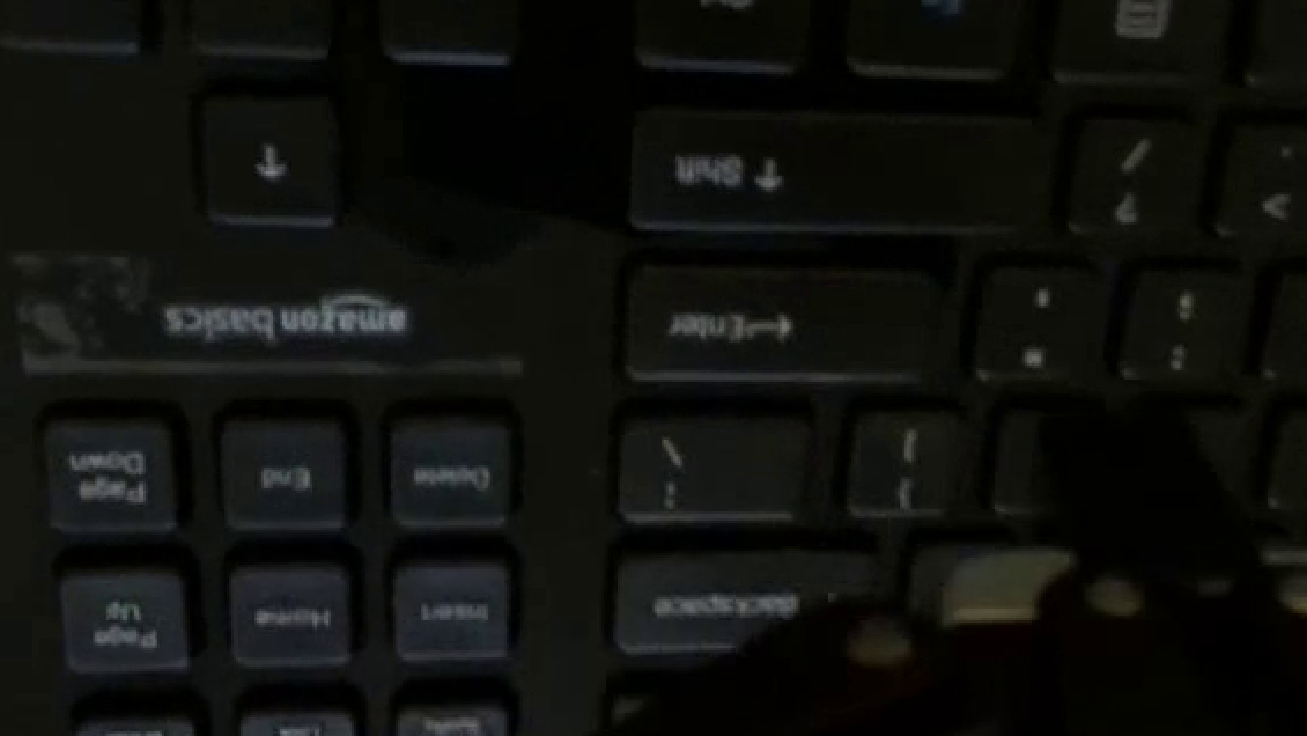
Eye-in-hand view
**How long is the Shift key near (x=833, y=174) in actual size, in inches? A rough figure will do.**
I'd guess 2 inches.

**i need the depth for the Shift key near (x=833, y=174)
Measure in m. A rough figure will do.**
0.20 metres from the camera.

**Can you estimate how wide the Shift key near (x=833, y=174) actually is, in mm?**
About 14 millimetres, judging by the image.

